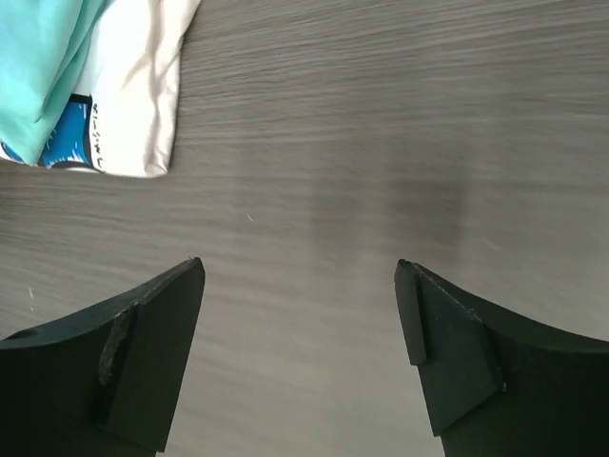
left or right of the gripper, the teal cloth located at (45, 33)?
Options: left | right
left

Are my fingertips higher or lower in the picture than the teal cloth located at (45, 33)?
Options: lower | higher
lower

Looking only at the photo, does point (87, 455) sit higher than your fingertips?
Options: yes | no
no

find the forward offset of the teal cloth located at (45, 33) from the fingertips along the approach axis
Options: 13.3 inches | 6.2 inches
6.2 inches

